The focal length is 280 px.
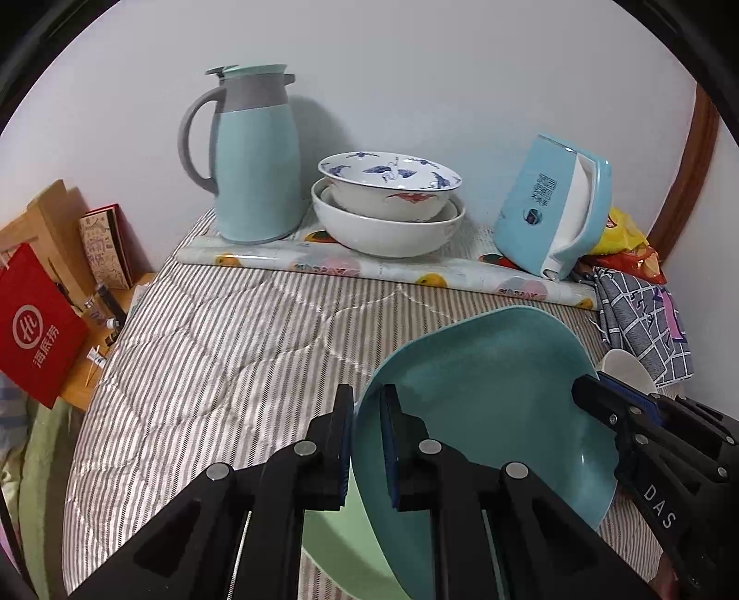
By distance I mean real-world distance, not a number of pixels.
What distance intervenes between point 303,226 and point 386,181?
14.2cm

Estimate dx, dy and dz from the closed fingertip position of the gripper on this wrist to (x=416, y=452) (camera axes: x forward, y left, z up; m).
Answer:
(-0.056, -0.015, -0.003)

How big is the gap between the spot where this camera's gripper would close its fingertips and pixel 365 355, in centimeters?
13.4

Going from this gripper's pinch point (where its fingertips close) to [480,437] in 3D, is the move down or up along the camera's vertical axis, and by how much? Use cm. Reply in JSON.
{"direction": "down", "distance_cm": 2.4}

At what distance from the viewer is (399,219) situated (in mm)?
287

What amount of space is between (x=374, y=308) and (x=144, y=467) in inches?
11.09

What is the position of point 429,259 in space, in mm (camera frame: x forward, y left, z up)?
(344, -81, 77)

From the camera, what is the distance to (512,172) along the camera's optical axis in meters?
0.384

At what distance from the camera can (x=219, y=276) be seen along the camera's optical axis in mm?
314

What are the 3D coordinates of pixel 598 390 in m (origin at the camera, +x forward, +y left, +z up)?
(0.106, -0.119, -0.036)

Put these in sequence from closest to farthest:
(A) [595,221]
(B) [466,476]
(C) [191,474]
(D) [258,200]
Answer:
(B) [466,476] < (C) [191,474] < (A) [595,221] < (D) [258,200]

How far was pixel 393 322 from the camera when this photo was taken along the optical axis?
0.957 feet

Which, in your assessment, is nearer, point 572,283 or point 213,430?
point 213,430

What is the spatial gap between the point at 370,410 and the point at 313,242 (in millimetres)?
288

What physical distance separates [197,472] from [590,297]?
0.508m

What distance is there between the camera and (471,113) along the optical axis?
0.323 metres

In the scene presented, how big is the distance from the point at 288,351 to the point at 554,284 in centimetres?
34.1

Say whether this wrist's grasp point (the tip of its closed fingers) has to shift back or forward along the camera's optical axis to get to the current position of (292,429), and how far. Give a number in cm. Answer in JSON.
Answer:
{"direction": "forward", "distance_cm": 8.3}

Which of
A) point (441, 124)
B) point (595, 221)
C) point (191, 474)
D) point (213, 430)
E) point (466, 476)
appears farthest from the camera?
point (441, 124)

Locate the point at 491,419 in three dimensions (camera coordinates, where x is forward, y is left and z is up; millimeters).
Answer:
(128, -64, -50)

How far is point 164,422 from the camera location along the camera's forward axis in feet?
0.651

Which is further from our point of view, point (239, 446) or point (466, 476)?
point (239, 446)

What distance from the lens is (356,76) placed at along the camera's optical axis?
0.294 m

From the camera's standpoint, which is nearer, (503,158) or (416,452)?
(416,452)

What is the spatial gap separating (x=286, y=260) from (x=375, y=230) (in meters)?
0.109

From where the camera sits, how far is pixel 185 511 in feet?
0.159

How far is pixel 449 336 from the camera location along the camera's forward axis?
123 mm
